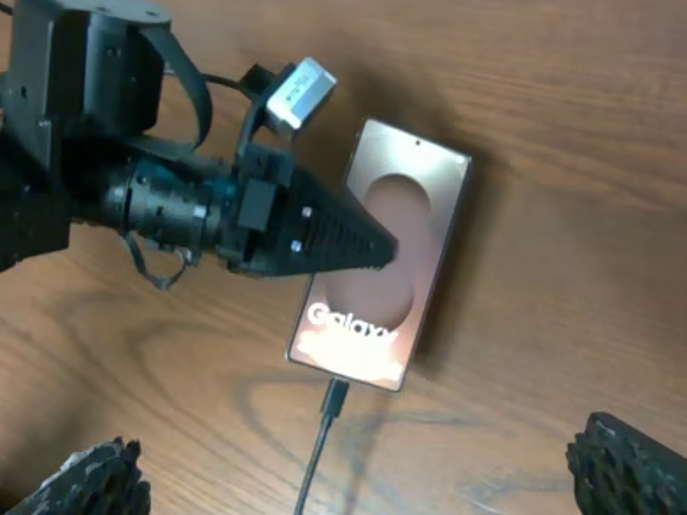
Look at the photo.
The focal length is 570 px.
Query: Could you check which is nearer to the camera, pixel column 312, row 188 or pixel column 67, row 53?
Result: pixel column 67, row 53
Query: Could you check which is nearer to the camera, pixel column 635, row 398 or pixel column 458, row 76?
Result: pixel column 635, row 398
Query: Could you check which is nearer to the camera, pixel column 92, row 123 or pixel column 25, row 317?
Result: pixel column 92, row 123
Query: Measure how far pixel column 458, row 76 and pixel column 312, row 188 are from each other. [inches] No need to be exact. Leave out the unit.
Result: 9
Query: Taking depth into account, what's the distance between pixel column 635, row 398 and pixel column 377, row 58 (inches)? No need to be exact. Leave out the unit.
Result: 14
